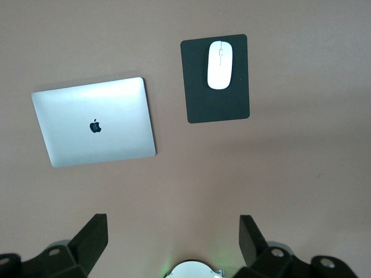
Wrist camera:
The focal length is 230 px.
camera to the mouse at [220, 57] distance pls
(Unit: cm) Approx. 53.2 cm
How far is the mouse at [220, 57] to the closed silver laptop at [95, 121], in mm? Approx. 362 mm
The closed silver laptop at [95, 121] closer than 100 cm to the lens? Yes
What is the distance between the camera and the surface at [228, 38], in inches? Approx. 21.6 in
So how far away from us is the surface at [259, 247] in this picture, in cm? Approx. 11.4 cm
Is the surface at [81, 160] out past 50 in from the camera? No
